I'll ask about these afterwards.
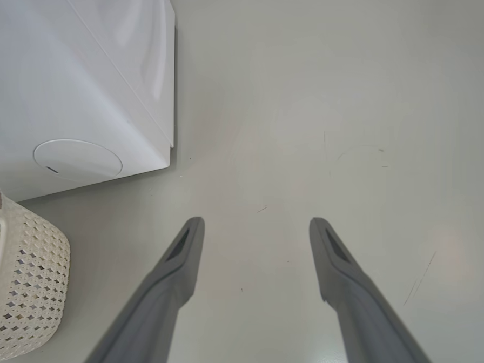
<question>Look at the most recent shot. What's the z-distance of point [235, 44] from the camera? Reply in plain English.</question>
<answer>Point [235, 44] sits 51.1 centimetres from the camera.</answer>
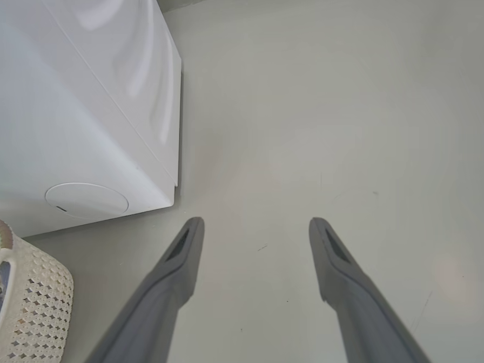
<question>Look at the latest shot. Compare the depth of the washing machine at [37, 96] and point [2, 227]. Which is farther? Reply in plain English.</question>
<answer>In terms of distance to the camera, between the washing machine at [37, 96] and point [2, 227] the larger belongs to point [2, 227].</answer>
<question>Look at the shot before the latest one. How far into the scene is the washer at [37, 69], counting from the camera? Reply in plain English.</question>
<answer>By my estimate, the washer at [37, 69] is 22.8 centimetres from the camera.</answer>
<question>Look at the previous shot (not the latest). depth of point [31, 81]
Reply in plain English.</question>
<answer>The scene depth at point [31, 81] is 23.9 centimetres.</answer>
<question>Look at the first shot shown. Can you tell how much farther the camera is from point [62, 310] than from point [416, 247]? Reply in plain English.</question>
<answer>Along the viewing axis, point [62, 310] lies beyond point [416, 247] by 5.9 centimetres.</answer>
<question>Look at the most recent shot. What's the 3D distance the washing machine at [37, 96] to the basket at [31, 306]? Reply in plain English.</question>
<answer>The real-world distance between the washing machine at [37, 96] and the basket at [31, 306] is approximately 24.7 centimetres.</answer>
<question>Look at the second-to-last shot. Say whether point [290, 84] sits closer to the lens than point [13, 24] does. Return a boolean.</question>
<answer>False</answer>
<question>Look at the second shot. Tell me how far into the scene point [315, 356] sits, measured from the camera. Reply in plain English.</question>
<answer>The depth of point [315, 356] is 28.6 centimetres.</answer>
